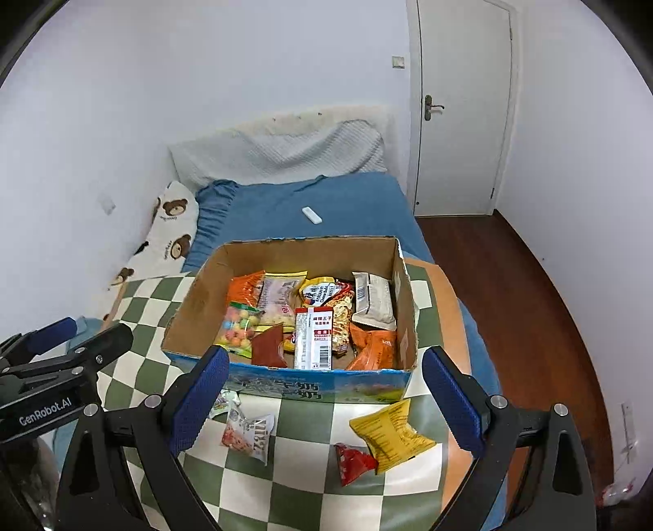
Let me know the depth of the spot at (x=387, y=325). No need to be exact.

38 cm.

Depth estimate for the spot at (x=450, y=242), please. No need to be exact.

168 cm.

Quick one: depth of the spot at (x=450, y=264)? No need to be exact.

153 cm.

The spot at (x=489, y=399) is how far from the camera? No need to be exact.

6 cm.

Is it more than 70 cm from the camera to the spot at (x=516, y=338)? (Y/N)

Y.

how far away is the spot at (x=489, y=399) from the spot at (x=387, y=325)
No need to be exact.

33 cm.

